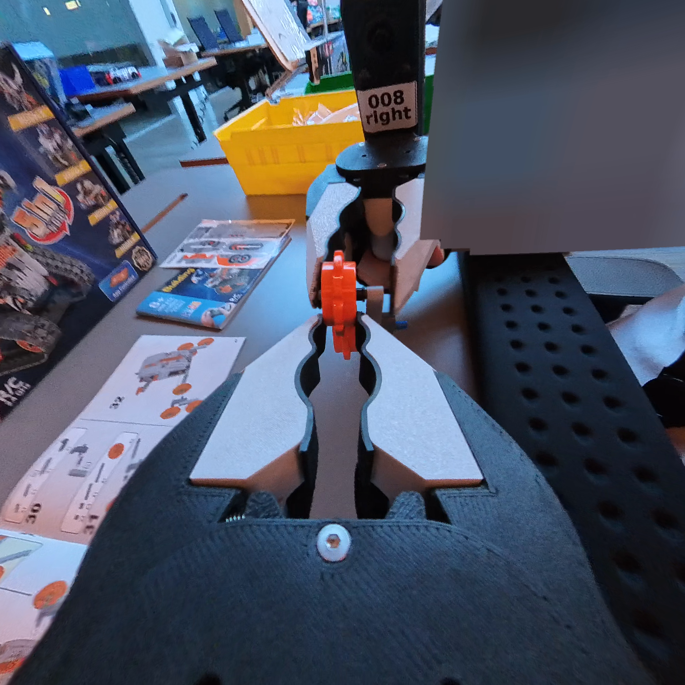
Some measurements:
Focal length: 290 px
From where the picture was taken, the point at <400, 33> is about 0.16 metres away.
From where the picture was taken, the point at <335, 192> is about 0.19 metres away.
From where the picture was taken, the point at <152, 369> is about 0.28 metres away.
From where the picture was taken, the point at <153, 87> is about 1.93 metres away.
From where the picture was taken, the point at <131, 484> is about 0.06 metres away.
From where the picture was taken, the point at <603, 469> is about 0.16 metres away.
